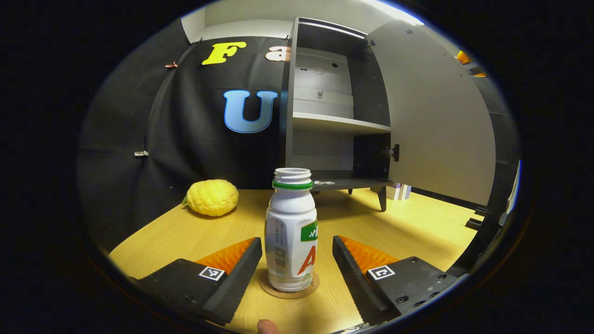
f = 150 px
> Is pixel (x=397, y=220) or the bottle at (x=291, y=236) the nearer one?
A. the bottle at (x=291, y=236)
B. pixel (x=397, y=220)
A
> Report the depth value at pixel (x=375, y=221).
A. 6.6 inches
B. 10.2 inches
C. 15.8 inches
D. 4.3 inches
C
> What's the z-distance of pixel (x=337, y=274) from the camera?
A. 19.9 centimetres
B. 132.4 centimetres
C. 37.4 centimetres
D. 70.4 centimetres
A
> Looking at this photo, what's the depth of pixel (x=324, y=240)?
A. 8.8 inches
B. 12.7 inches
B
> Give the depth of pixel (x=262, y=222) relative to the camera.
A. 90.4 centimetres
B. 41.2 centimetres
B
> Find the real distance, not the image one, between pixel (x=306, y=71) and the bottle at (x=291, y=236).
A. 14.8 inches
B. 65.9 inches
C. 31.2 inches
C
